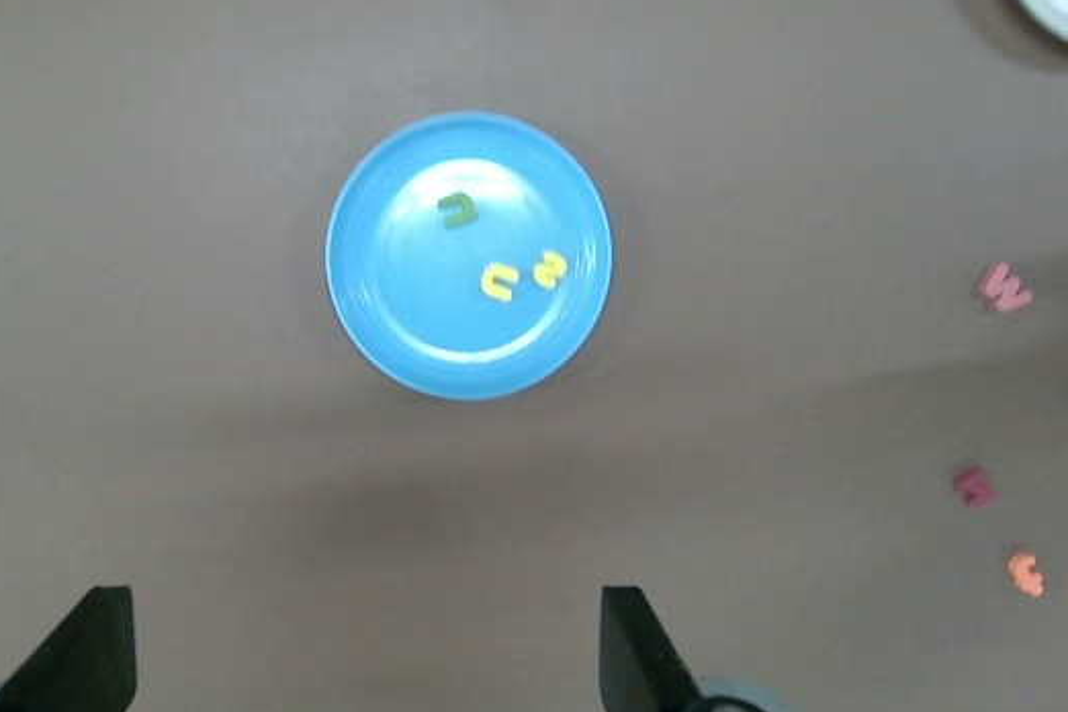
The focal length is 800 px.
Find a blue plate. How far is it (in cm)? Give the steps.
Pixel: (410, 320)
Endpoints: (367, 156), (570, 358)
Size in the image = √((570 − 367)² + (358 − 156)²) = 286 px
Real size ≈ 19.9 cm
Distance = focal length × real size / size in the image = 800 × 19.9 / 286 = 55.7 cm
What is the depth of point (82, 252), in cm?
57.4
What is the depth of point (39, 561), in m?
0.597
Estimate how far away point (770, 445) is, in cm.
58.3
